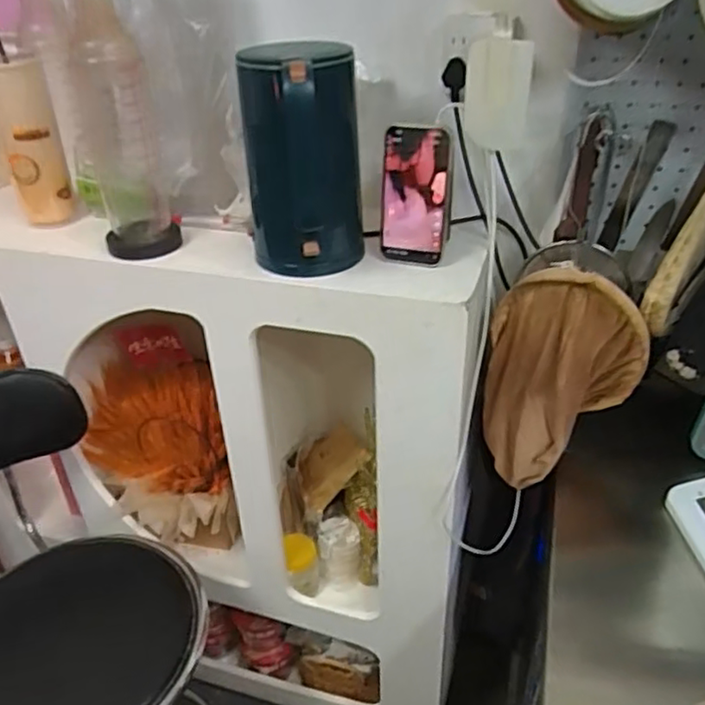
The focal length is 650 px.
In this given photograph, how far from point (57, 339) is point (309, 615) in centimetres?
64.0

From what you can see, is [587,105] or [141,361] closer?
[587,105]

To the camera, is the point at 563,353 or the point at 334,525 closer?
the point at 563,353

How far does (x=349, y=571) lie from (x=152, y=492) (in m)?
0.387

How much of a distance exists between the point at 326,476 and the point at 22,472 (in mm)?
707

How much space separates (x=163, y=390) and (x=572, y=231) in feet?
2.398

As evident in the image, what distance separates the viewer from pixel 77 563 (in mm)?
1050

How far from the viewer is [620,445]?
3.075 feet

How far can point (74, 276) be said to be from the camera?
2.917 feet

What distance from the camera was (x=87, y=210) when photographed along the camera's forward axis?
985 millimetres

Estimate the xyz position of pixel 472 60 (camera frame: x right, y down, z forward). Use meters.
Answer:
(0.129, -0.314, 0.700)

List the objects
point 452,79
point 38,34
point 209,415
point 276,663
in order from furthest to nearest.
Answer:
point 276,663 → point 209,415 → point 38,34 → point 452,79

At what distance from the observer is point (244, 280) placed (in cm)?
80.6

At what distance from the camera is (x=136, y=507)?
114.6 centimetres

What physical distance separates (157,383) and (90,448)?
0.542ft

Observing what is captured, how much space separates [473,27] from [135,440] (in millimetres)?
855

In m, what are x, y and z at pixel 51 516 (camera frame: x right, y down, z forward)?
(-0.645, 0.351, 1.393)

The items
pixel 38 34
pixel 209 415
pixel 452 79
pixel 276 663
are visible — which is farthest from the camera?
pixel 276 663

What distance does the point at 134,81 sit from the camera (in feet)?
2.423

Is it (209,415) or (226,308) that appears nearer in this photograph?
(226,308)

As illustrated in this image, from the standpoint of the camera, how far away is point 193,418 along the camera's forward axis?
1.124 meters

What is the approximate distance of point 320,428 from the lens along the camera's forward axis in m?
1.176

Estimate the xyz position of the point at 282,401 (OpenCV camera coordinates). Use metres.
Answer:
(-0.123, 0.087, 1.153)
